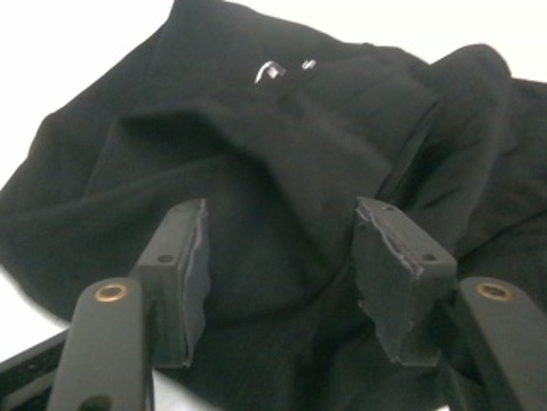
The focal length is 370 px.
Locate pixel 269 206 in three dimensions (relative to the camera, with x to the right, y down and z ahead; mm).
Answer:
(-2, 0, 153)

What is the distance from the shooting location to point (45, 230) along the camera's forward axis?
4.75 inches

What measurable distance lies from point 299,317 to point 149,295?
0.238ft

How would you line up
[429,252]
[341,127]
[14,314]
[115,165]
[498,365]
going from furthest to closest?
[341,127]
[115,165]
[14,314]
[429,252]
[498,365]

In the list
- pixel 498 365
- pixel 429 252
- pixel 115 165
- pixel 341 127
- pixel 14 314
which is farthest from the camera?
pixel 341 127

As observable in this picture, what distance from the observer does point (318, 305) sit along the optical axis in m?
0.135

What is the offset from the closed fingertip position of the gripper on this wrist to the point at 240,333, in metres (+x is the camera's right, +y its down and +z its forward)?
(-0.012, 0.036, 0.012)

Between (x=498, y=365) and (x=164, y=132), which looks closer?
(x=498, y=365)

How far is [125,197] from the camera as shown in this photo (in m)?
0.137

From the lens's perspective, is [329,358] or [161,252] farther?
[329,358]

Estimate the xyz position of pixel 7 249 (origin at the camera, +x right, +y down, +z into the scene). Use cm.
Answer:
(-8.7, 1.4, 11.4)

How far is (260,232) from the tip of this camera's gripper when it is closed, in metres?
0.034

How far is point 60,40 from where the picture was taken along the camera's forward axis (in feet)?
0.573

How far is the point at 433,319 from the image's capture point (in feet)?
0.241

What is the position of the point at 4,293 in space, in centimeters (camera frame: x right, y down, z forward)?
(-8.8, 2.9, 11.4)

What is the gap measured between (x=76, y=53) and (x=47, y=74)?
18 mm

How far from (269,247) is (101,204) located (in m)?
0.065

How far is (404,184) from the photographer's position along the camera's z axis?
176mm

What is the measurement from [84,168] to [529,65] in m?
0.297

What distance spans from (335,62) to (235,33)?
0.178 ft

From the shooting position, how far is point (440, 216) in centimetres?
17.2

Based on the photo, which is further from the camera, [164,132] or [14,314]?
[164,132]

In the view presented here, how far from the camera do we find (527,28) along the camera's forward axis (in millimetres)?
293

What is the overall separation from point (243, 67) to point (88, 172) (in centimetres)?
9.1

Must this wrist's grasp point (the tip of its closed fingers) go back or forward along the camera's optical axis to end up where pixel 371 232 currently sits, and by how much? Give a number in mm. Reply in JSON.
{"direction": "back", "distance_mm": 20}

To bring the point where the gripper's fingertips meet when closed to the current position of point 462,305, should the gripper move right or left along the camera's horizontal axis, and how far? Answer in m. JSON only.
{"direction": "right", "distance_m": 0.032}

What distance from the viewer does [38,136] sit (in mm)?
149
